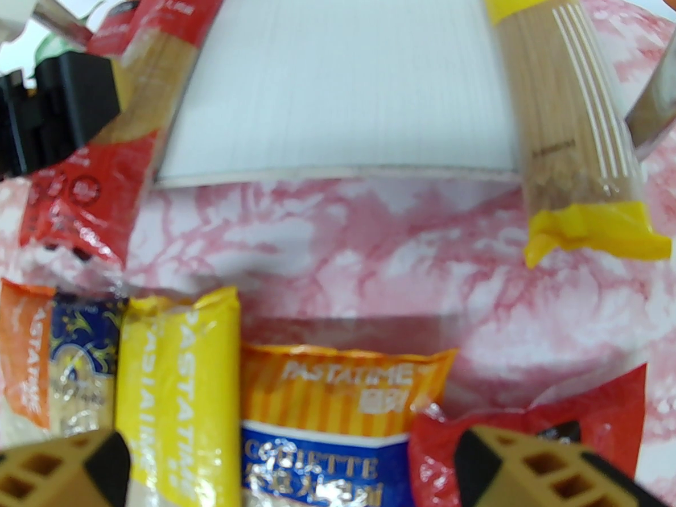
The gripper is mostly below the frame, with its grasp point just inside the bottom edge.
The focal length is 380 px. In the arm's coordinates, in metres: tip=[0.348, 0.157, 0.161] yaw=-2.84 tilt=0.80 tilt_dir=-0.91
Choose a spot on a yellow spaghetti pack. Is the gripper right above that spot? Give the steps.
Yellow spaghetti pack: pixel (570, 124)
Spot straight below the gripper: (367, 416)
Gap right in the image: about 0.118 m
Gap up in the image: about 0.124 m
Image right, in the arm's axes = (cos(yaw), sin(yaw)) = (cos(-2.84), sin(-2.84)) = (-0.955, -0.297)
Image up, in the arm's axes = (-sin(yaw), cos(yaw)) = (0.297, -0.955)
Move = gap right * image right + gap up * image up = 0.118 * (-0.955, -0.297) + 0.124 * (0.297, -0.955) = (-0.076, -0.153) m
Target = tip + move = (0.348, 0.157) + (-0.076, -0.153) = (0.272, 0.004) m
Length of the move = sqrt((-0.076)^2 + (-0.153)^2) = 0.171 m
Lined up (within 0.02 m)? 0.171 >= 0.02, so no
